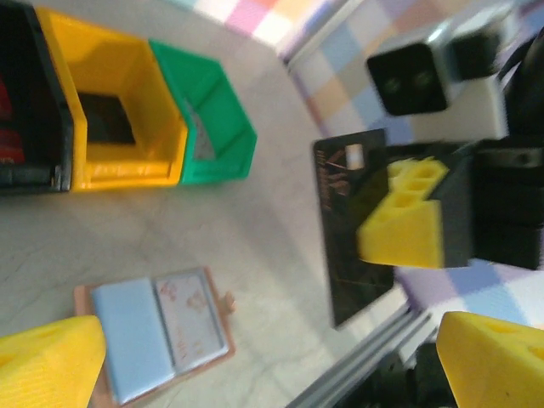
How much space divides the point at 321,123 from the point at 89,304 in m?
0.77

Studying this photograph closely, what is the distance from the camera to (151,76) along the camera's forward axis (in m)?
0.40

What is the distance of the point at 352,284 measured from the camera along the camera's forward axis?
0.15 m

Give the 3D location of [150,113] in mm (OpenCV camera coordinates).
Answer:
(-142, -112, 407)

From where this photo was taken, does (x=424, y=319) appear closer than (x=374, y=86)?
No

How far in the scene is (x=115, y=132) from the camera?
1.327 feet

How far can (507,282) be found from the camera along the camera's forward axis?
652mm

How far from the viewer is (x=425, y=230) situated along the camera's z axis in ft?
0.49

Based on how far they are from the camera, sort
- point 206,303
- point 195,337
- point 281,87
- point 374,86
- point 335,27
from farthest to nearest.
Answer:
point 335,27, point 281,87, point 206,303, point 195,337, point 374,86

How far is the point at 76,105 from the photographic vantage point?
296 millimetres

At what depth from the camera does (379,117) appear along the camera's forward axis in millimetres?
813

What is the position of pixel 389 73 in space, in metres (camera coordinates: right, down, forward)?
(0.070, -0.075, 0.189)

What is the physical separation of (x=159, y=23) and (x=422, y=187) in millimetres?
591

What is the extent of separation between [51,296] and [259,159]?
387mm

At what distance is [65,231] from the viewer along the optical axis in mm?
316

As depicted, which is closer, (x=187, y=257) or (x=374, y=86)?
(x=374, y=86)

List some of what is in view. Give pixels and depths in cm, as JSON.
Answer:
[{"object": "black credit card", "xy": [340, 272], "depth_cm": 14.9}]
